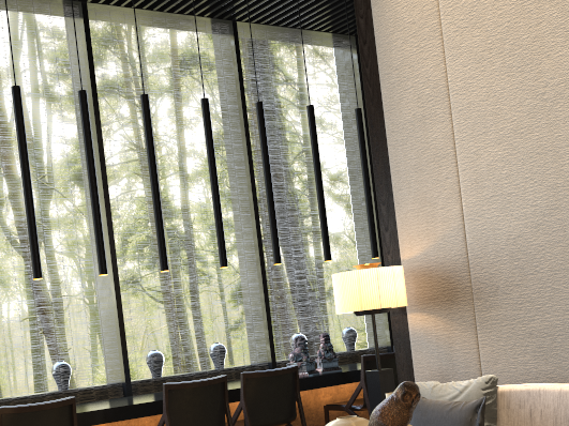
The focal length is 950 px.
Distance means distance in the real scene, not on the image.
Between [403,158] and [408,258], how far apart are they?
1.74 feet

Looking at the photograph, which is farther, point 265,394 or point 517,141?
point 265,394

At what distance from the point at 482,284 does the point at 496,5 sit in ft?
4.33

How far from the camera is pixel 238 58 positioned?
893 centimetres

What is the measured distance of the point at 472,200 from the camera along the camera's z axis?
15.6 ft

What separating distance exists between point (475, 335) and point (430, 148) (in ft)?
3.27

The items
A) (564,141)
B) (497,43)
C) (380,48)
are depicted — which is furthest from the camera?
(380,48)

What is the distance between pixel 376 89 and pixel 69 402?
2436 mm

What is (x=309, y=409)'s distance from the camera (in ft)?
23.7

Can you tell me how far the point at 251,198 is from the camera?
8775 mm

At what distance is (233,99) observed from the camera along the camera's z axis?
897 centimetres

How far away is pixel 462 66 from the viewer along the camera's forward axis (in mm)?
4808

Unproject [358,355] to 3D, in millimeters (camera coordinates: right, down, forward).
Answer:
(732, 1408, 9279)

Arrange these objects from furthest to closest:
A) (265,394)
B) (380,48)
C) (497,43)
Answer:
(265,394) → (380,48) → (497,43)

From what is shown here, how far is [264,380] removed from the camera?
607 cm

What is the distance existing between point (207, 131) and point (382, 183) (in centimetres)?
223

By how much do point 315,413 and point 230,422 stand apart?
152cm

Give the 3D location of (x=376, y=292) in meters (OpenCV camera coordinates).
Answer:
(0.46, 0.40, 4.77)

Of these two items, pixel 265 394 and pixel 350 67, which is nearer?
pixel 265 394

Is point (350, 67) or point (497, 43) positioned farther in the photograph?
point (350, 67)

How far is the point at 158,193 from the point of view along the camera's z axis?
678 cm

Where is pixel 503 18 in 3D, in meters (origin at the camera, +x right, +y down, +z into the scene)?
(1.02, -0.90, 4.61)

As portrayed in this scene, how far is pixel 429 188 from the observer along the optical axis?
4.99 meters
